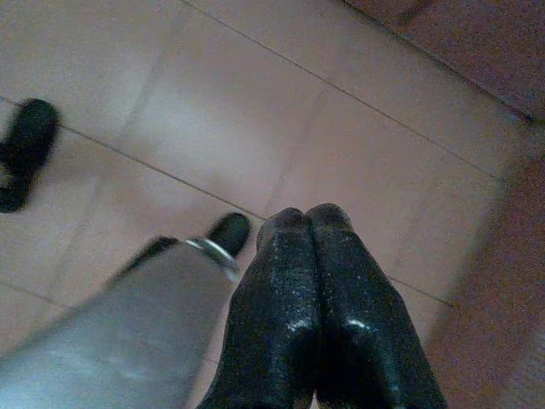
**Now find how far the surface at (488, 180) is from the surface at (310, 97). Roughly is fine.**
Best guess: 42 cm.

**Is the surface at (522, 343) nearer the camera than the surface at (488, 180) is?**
yep

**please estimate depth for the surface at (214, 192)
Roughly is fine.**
About 66 cm.

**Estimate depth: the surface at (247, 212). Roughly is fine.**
Maybe 67 cm.

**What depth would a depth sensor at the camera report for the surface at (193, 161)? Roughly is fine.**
That's 65 cm.

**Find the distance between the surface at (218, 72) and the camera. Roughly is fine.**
Estimated at 64 cm.

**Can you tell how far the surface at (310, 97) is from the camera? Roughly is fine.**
Depth: 67 cm.

